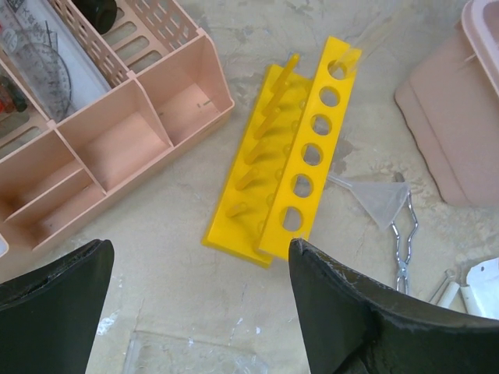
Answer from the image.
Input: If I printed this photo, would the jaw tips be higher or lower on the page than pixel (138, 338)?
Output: In the photo, the jaw tips appear higher than pixel (138, 338).
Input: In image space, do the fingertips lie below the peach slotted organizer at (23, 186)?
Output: Yes.
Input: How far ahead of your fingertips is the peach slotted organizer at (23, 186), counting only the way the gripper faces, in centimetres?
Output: I'd say 13.4 cm.
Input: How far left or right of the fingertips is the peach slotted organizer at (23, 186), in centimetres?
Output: It's 17.6 cm left.
